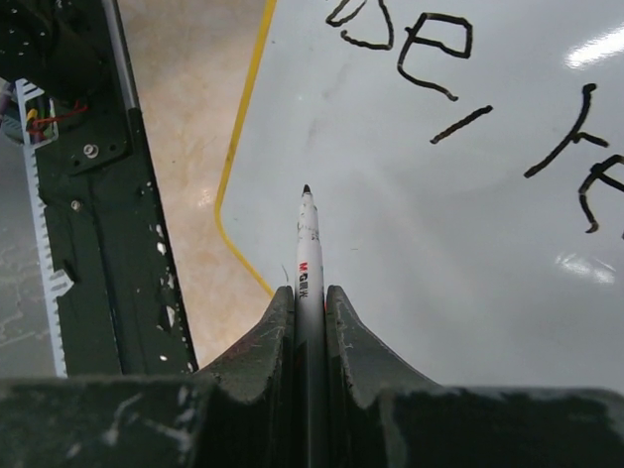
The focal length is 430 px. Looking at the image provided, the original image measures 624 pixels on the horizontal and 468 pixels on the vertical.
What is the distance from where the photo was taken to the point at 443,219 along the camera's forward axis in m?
0.197

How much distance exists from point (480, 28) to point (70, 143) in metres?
0.399

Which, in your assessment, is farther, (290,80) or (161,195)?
(161,195)

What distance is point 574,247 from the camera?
160 mm

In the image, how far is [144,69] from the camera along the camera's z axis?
43.2cm

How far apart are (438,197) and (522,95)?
0.056m

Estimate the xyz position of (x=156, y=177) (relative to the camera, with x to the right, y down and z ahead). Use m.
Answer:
(-0.145, -0.052, 0.405)

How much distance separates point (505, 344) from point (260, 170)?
0.574ft

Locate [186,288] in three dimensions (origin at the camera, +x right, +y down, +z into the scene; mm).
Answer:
(-109, 47, 377)

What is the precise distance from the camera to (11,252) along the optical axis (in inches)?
16.71

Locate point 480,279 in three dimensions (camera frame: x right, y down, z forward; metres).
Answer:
(0.078, 0.021, 0.194)

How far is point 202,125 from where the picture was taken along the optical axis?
15.83 inches

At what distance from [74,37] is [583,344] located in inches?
17.88

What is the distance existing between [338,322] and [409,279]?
0.129m

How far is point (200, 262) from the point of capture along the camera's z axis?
37.8 cm

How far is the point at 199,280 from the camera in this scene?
37.5cm

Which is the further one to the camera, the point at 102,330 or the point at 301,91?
the point at 102,330

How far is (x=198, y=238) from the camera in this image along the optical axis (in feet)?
1.254

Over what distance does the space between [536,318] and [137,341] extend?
1.050ft

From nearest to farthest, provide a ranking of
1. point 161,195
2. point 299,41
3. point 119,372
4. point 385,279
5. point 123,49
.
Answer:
point 299,41 < point 385,279 < point 119,372 < point 161,195 < point 123,49

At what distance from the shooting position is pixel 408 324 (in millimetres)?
239

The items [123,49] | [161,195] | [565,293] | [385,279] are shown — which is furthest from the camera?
[123,49]
